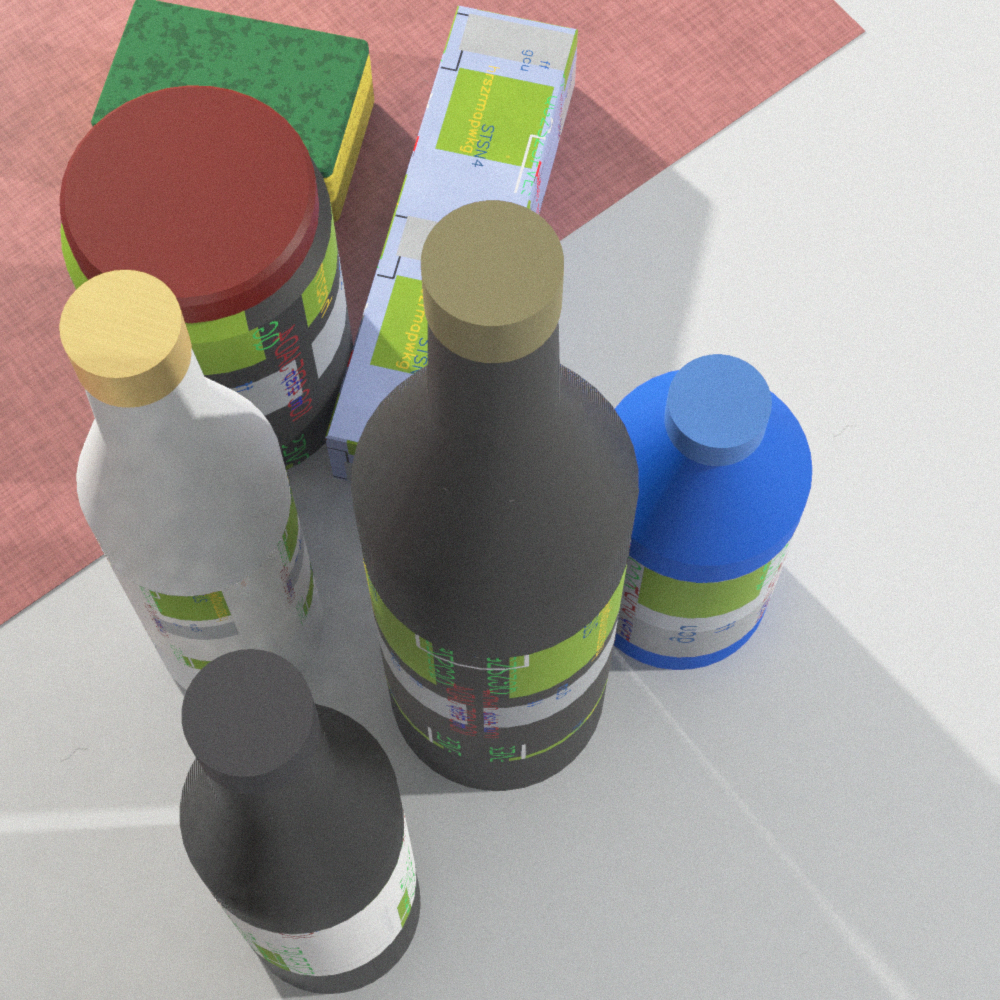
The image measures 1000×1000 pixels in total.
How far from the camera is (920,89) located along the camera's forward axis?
2.535ft

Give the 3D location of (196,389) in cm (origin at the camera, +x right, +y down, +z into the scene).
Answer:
(-7.9, -2.9, 50.0)

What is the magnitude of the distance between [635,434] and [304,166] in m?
0.134

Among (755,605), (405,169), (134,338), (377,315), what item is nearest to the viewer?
(134,338)

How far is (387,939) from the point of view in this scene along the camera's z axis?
594 mm

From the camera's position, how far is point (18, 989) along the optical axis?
63.8 cm

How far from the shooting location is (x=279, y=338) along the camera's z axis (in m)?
0.616

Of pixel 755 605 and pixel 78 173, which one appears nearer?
pixel 78 173

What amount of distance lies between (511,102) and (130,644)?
24.7cm

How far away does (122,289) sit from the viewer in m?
0.476

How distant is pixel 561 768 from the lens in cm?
66.3

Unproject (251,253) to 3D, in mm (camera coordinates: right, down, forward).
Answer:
(-76, -76, 588)

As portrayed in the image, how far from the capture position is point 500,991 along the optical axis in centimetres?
63.7

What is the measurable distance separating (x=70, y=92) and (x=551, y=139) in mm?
198

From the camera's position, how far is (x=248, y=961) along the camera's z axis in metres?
0.641

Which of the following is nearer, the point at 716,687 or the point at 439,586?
the point at 439,586

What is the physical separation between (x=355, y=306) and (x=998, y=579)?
0.260 meters

